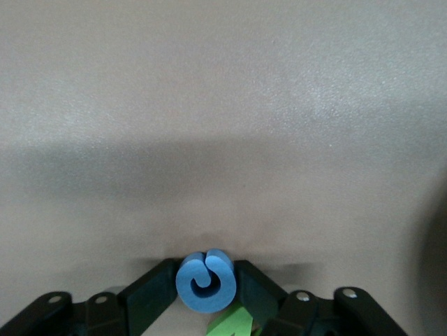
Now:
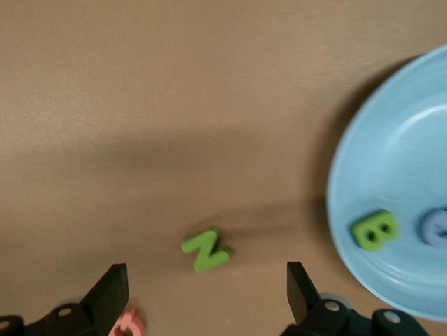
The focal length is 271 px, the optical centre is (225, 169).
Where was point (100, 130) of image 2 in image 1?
[108, 161]
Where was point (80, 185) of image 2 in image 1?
[70, 240]
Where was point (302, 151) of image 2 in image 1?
[406, 211]
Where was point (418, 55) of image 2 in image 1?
out of view
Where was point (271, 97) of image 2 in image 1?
[368, 131]
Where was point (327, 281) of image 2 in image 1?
out of view
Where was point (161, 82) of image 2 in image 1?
[207, 97]
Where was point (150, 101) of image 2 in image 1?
[188, 125]
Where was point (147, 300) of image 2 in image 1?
out of view
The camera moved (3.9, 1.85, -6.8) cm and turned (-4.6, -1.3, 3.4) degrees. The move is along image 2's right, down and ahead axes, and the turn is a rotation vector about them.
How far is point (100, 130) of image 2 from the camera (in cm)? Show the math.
Same point in image 1: (108, 161)
Lens distortion: small
Without the rotation = (108, 161) rotated by (4.6, 1.3, -3.4) degrees = (114, 146)
Parallax in y = 146 - 130 = 16 px
Pixels from centre = 146 - 169 = -23 px
Depth = (focal length * move down - pixels from centre * move ahead) / parallax = (271 * 1.85 - (-23) * (-6.8)) / 16 = (501.35 - 156.4) / 16 = 344.95 / 16 = 21.6 cm
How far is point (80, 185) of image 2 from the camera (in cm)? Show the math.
Same point in image 1: (70, 240)
Lens distortion: small
Without the rotation = (70, 240) rotated by (4.6, 1.3, -3.4) degrees = (85, 225)
Parallax in y = 225 - 185 = 40 px
Pixels from centre = 225 - 169 = 56 px
Depth = (focal length * move down - pixels from centre * move ahead) / parallax = (271 * 1.85 - 56 * (-6.8)) / 40 = (501.35 - (-380.8)) / 40 = 882.15 / 40 = 22.1 cm
